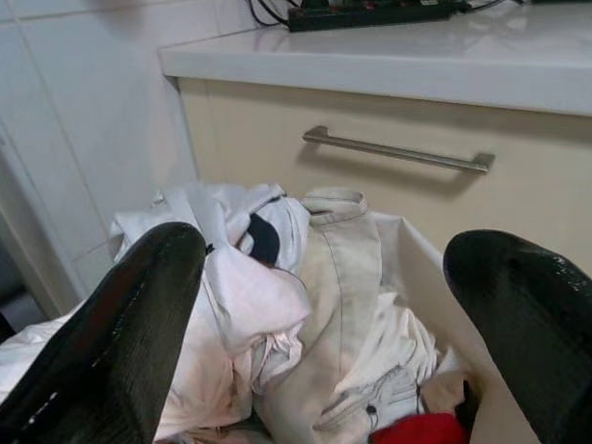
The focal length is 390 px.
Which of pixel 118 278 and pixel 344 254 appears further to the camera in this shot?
pixel 344 254

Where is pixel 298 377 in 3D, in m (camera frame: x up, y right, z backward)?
(-0.125, 0.002, -0.313)

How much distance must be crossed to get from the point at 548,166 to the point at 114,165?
0.504 m

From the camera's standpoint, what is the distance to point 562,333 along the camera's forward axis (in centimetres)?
6.5

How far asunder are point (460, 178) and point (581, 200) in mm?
99

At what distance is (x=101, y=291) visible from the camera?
0.224ft

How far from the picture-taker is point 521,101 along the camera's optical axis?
30.4 cm

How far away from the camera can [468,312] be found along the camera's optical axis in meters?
0.096

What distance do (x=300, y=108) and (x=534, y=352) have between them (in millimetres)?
415

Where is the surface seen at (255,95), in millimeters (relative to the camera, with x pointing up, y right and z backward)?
(158, -50, -486)

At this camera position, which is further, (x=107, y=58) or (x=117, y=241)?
(x=107, y=58)

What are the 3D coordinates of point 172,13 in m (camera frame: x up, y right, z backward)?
(0.292, -0.173, -0.540)

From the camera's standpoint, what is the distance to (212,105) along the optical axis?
1.792ft

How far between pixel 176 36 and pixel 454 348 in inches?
21.01

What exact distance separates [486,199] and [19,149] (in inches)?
19.78

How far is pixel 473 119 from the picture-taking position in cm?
34.2

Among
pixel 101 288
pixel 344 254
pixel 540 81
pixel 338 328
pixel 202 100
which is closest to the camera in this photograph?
pixel 101 288

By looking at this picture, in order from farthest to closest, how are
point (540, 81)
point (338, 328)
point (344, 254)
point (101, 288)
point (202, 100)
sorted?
point (202, 100), point (344, 254), point (338, 328), point (540, 81), point (101, 288)

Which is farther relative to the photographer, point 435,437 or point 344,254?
point 344,254

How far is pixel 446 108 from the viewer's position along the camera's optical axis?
13.77 inches

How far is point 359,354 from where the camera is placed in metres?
0.335

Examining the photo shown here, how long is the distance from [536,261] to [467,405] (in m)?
0.290

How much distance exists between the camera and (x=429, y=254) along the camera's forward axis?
0.351 m
